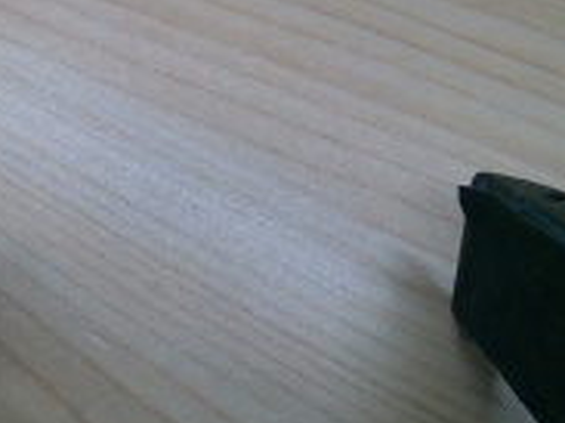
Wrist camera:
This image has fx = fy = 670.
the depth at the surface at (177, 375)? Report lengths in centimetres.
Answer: around 10.2 cm
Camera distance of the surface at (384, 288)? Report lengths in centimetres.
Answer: around 11.5 cm
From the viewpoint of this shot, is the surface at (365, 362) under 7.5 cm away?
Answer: no
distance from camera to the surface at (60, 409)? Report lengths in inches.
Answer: around 3.8 in
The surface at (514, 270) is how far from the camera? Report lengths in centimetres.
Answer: around 8.9 cm
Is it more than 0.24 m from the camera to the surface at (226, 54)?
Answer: no
